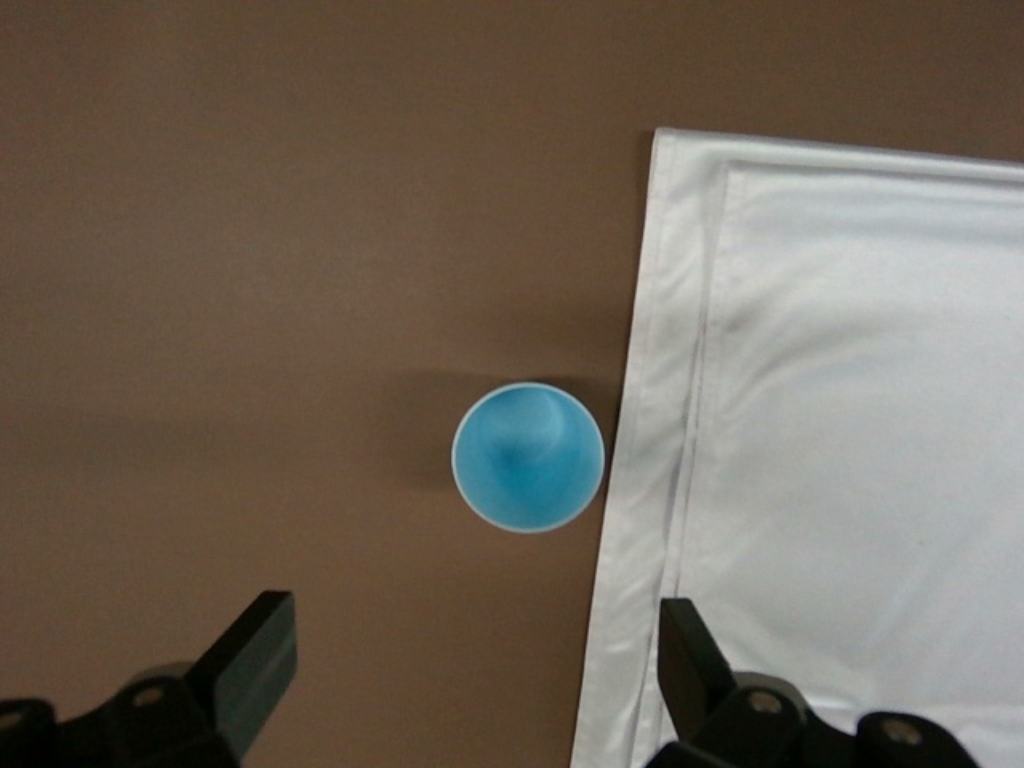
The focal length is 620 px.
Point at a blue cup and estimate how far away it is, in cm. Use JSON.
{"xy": [528, 448], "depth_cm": 39.6}
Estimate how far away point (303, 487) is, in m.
0.393
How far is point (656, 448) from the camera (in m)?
0.397
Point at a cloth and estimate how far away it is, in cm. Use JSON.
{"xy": [820, 456], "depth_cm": 40.1}
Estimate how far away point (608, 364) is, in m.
0.390
